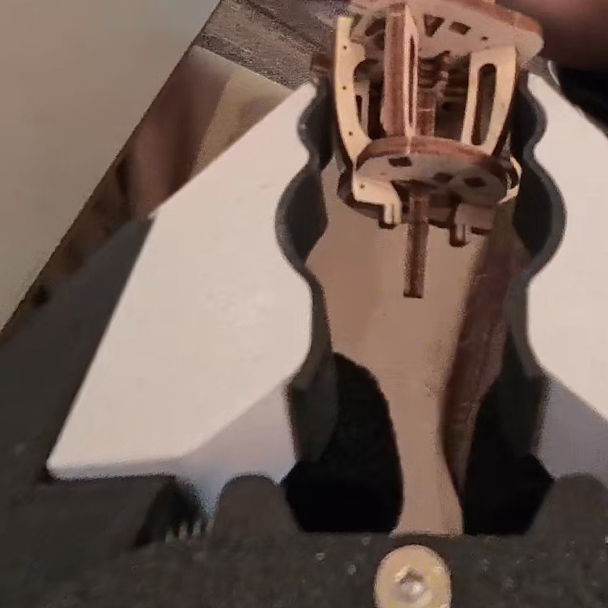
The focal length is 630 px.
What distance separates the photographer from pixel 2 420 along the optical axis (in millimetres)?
78

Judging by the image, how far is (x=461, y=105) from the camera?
11.9 centimetres

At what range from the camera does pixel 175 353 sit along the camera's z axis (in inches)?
3.18

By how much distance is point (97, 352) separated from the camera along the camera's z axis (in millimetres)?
83

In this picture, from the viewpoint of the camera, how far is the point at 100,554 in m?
0.067

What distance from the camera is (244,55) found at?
4.691 ft

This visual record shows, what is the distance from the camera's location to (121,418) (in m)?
0.076

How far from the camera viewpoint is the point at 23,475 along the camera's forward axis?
73 mm

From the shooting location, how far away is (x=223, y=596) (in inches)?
2.29
